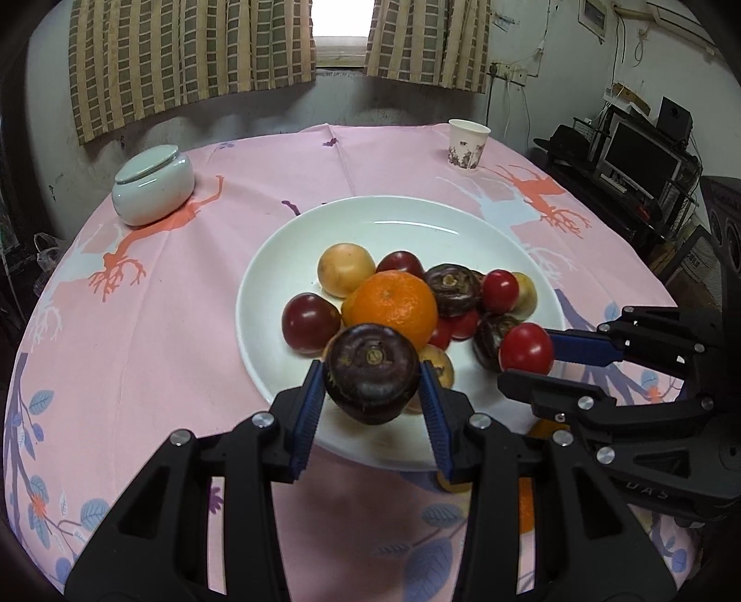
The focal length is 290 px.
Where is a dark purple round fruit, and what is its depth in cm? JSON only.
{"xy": [372, 373], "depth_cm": 10.7}
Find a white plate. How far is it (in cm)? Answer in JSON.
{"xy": [417, 226], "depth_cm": 28.7}
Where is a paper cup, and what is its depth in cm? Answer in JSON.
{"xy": [468, 145], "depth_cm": 39.7}
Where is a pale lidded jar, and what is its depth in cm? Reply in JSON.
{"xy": [153, 184], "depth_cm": 27.3}
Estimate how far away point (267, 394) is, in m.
0.142
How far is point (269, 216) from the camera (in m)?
0.311
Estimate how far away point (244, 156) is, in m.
0.428
